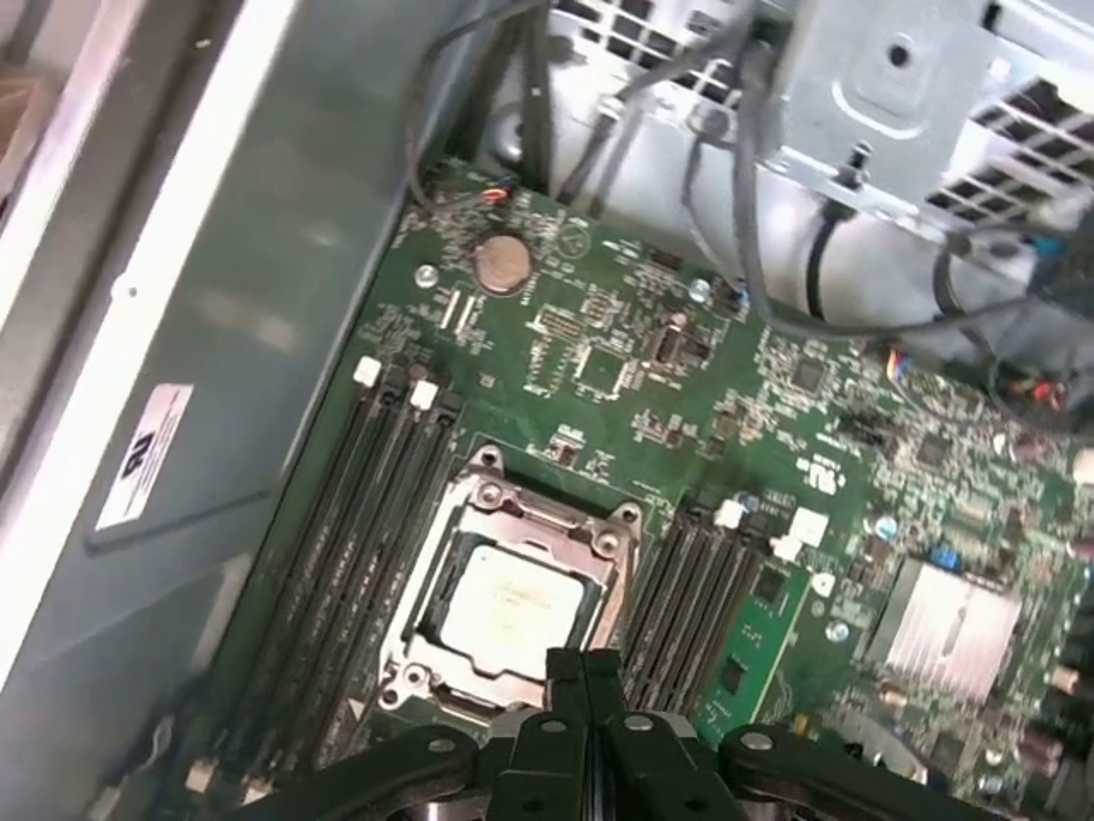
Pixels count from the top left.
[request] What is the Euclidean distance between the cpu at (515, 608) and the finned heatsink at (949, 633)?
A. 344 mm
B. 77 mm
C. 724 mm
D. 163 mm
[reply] D
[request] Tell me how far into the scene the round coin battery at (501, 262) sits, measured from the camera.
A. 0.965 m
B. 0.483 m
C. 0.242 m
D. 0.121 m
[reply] C
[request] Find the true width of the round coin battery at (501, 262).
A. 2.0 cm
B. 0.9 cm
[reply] A
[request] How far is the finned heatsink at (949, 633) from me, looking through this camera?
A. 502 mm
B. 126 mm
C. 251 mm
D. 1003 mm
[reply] C
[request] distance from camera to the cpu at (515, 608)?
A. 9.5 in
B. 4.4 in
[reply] A
